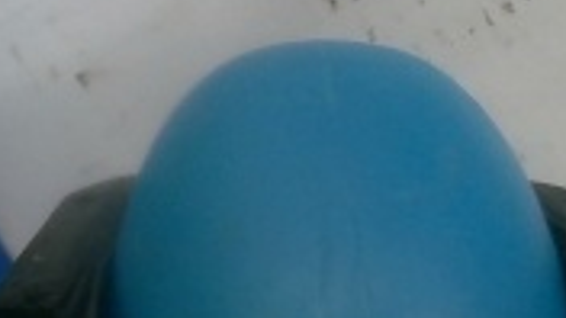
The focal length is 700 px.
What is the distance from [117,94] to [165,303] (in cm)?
25.7

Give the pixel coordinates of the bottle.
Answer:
(348, 277)

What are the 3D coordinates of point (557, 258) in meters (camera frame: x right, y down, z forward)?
(0.034, 0.013, 0.088)

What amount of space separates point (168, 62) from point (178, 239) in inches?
9.83

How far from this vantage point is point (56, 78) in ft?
1.044

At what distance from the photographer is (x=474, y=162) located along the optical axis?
0.086m

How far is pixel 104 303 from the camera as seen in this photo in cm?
8.2

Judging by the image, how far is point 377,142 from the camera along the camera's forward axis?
83 mm

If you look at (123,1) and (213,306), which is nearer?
(213,306)

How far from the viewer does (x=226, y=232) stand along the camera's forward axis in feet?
0.251

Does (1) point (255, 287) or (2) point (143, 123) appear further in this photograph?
(2) point (143, 123)

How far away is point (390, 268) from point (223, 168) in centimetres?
2.3

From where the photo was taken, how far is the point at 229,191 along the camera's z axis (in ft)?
0.262

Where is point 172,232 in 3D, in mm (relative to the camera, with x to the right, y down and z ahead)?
(-13, 9, 80)

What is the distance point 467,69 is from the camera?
0.326 m

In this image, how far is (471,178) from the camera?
0.276 feet

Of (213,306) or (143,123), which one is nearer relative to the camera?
(213,306)
